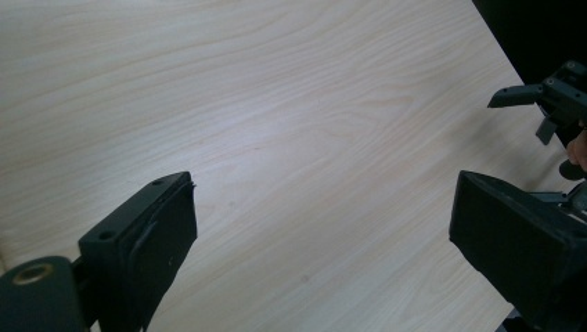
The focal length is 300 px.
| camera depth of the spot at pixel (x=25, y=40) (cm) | 21.6 |
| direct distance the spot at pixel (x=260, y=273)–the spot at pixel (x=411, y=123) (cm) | 21.4 |
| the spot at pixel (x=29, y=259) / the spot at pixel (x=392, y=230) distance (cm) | 27.4 |
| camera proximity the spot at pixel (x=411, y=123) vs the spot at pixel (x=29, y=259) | spot at pixel (x=29, y=259) |
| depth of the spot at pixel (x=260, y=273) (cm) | 23.1 |
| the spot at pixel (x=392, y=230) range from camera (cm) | 27.7 |
